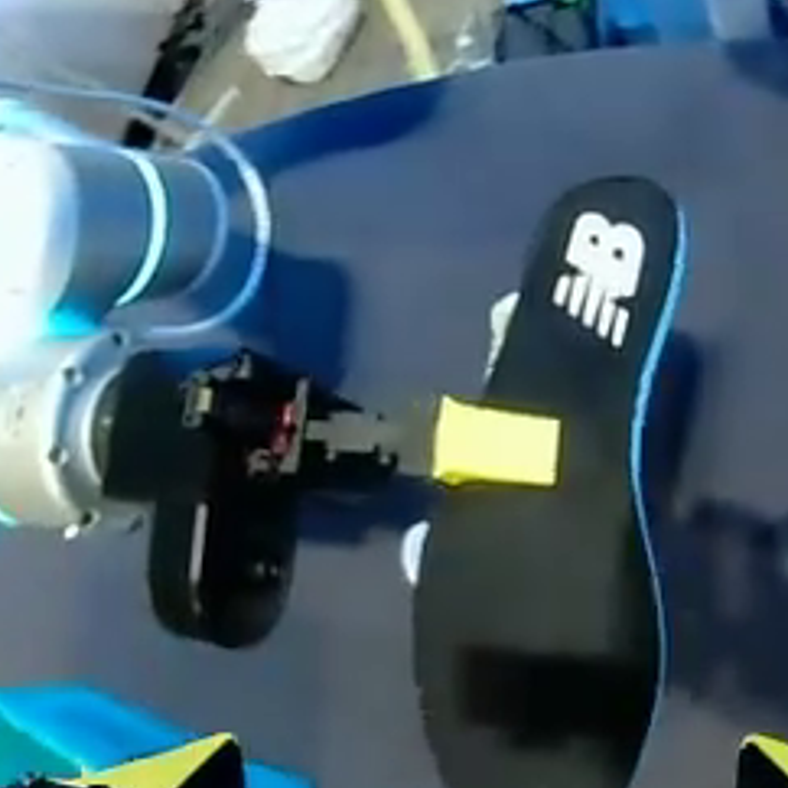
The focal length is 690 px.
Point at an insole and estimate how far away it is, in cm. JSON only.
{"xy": [551, 538], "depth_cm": 22.5}
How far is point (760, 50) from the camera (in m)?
0.445
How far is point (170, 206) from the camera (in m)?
0.343
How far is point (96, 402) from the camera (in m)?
0.255
